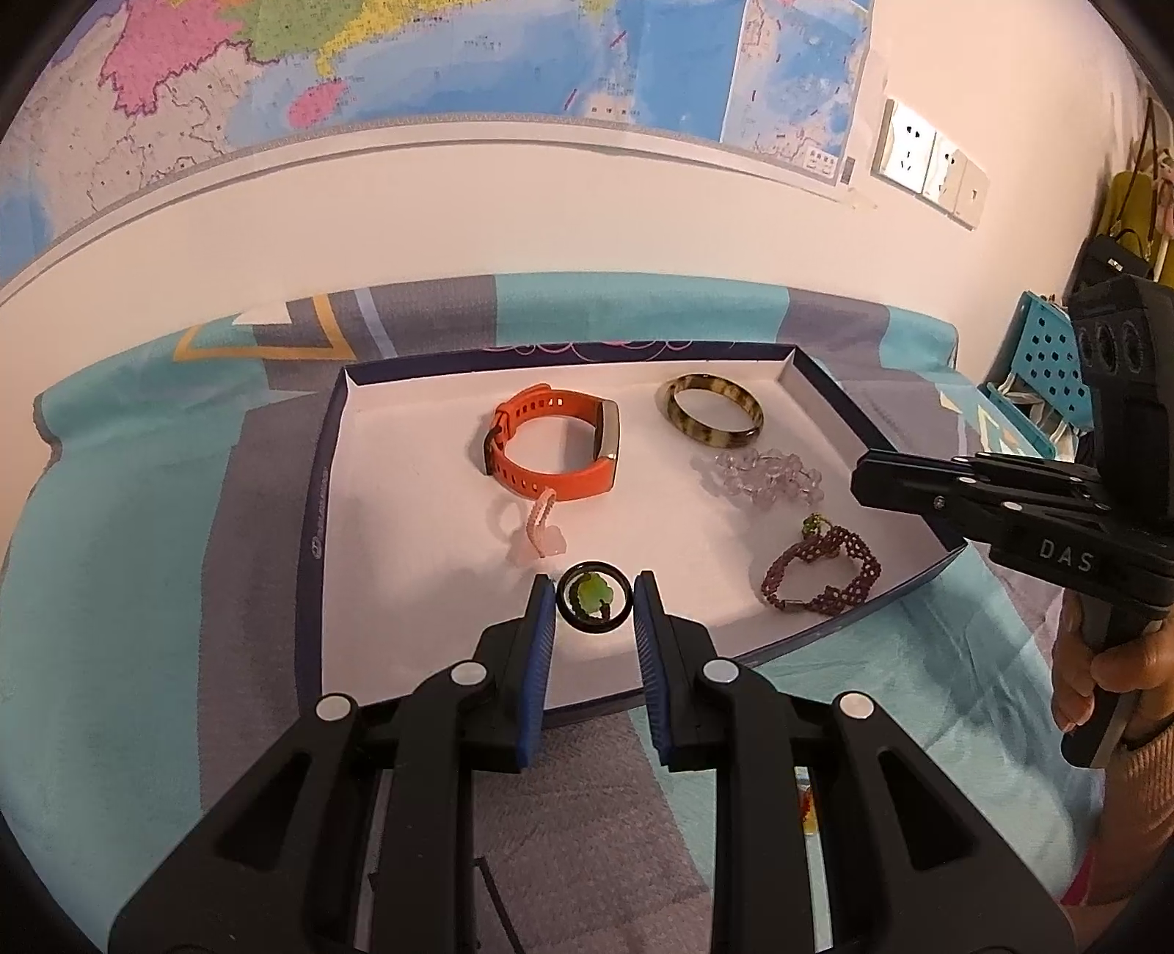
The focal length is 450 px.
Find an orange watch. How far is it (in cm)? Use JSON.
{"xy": [536, 402], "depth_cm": 23.0}
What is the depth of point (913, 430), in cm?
29.9
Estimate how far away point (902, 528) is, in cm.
21.6
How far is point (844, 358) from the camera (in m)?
0.401
